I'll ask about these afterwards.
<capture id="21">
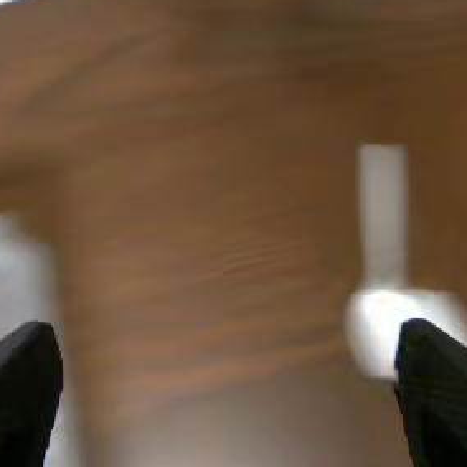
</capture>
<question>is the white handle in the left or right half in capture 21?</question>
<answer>right</answer>
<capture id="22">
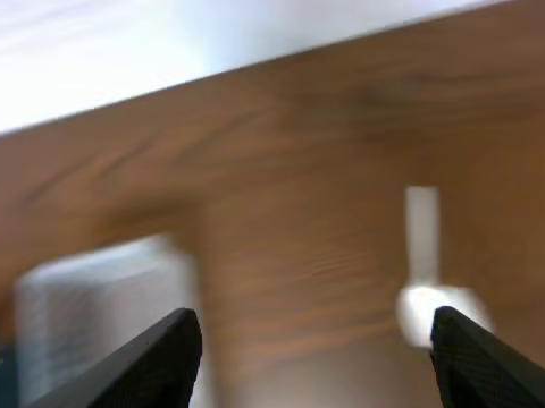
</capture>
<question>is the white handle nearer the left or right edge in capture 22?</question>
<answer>right</answer>
